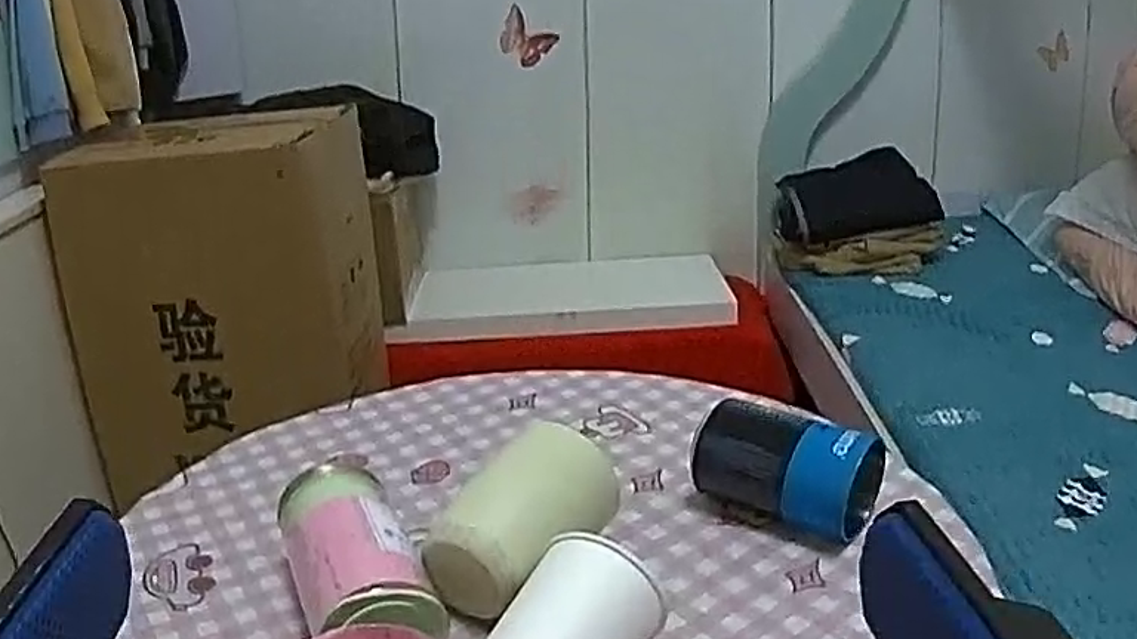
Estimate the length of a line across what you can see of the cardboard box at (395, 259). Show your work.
Physical size ~ 27.6 cm
Opposite edges: (395, 179), (395, 326)
Size in the image = 326 - 179 = 147 px
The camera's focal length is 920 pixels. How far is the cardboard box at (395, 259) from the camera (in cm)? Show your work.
Distance = focal length * physical size / size in the image = 920 * 27.6 / 147 = 172.7 cm
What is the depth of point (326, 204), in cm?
132.0
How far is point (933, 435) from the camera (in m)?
1.109
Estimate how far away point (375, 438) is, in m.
0.688
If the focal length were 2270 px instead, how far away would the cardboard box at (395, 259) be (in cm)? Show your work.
Distance = focal length * physical size / size in the image = 2270 * 27.6 / 147 = 426.2 cm
